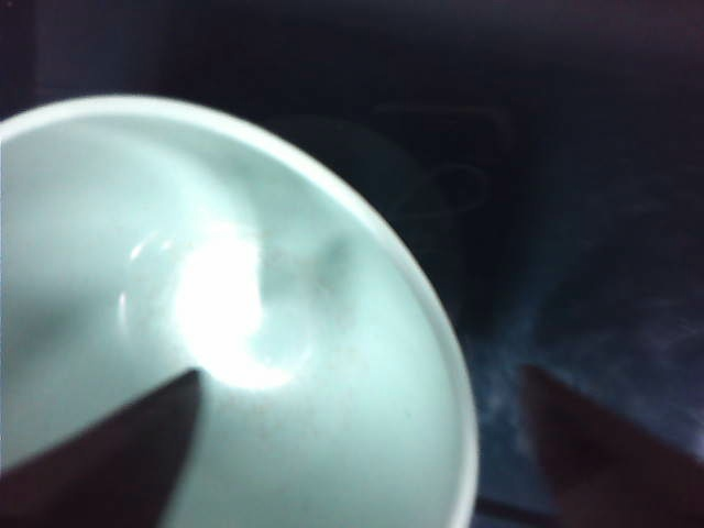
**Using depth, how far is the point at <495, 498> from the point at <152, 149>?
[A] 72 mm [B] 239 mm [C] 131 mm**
C

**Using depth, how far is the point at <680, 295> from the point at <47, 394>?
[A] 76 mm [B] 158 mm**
B

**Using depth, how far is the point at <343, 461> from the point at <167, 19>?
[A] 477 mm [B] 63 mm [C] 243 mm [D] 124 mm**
D

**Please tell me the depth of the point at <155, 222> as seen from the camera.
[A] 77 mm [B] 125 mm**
B

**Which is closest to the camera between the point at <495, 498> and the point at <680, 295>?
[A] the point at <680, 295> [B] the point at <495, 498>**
A

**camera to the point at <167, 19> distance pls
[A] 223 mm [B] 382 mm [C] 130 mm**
C

